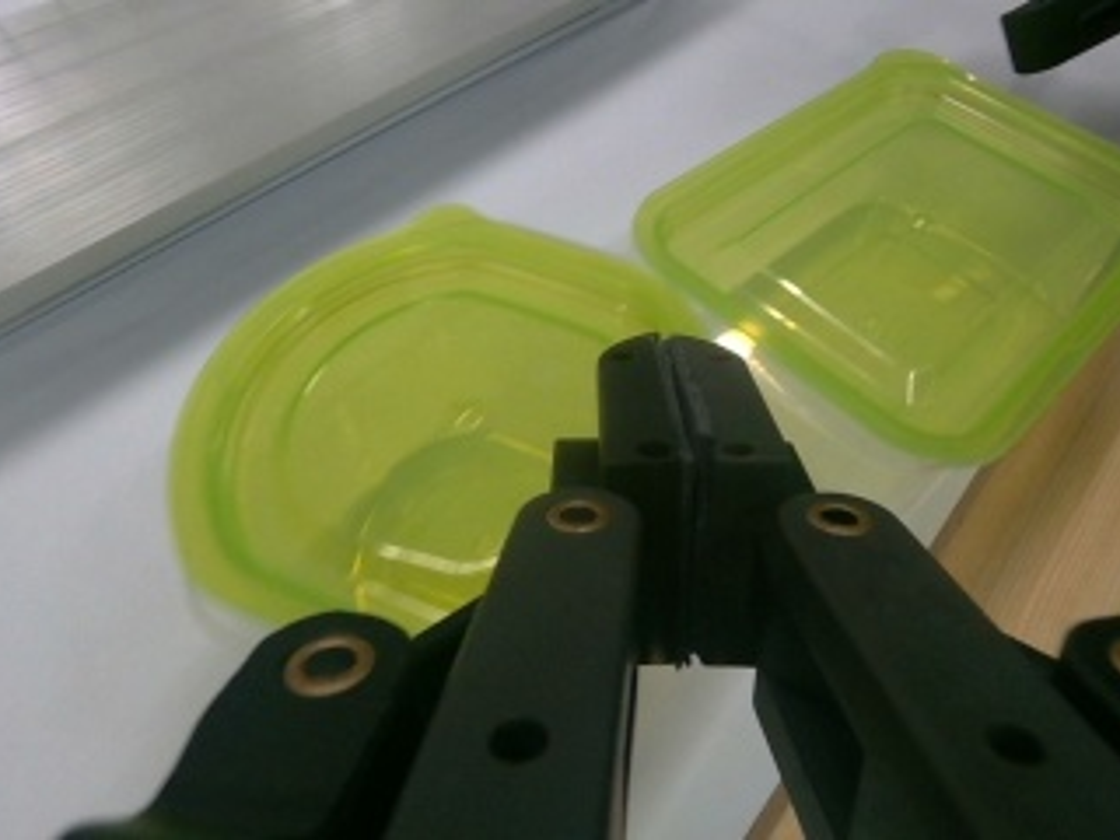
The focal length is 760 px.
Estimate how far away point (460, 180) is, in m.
0.288
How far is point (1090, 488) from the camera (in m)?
0.244
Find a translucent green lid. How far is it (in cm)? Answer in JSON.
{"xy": [925, 236], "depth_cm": 28.9}
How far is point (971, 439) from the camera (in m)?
0.233
